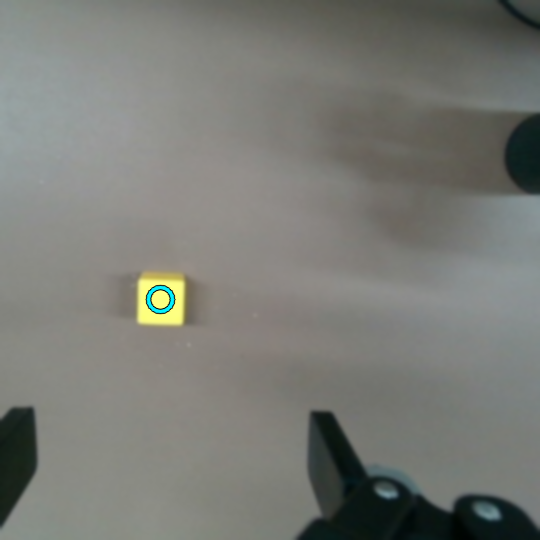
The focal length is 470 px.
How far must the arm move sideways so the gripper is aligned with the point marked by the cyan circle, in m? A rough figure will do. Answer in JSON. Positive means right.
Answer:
{"right_m": -0.04}
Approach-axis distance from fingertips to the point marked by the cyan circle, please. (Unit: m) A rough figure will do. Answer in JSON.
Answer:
{"estimate_m": 0.34}
